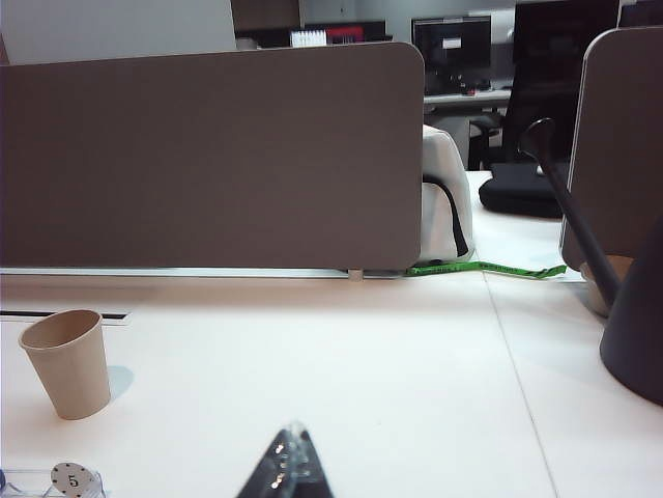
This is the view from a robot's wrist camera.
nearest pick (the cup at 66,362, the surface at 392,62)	The cup at 66,362
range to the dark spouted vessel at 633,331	46.9cm
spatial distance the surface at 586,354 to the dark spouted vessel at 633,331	7.6cm
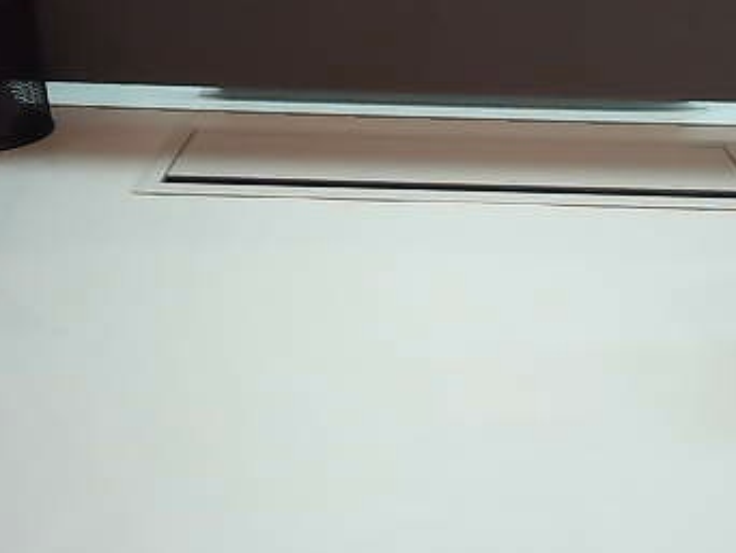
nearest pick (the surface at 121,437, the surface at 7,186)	The surface at 121,437
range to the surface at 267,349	43.5cm
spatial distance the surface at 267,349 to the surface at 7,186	24.7cm
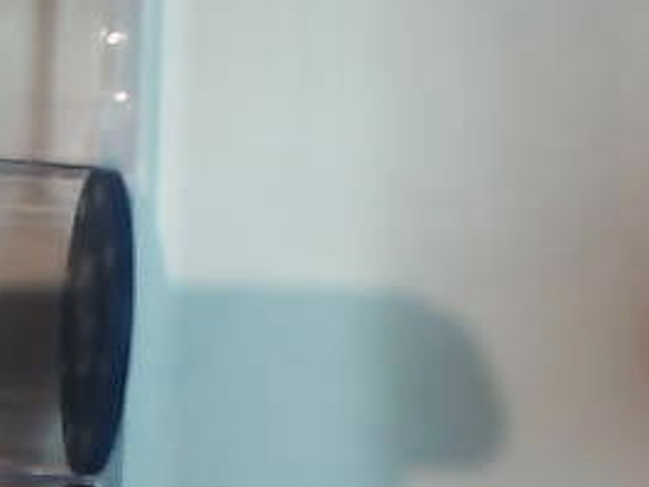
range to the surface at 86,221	14.1cm
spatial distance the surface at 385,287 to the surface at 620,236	4.0cm
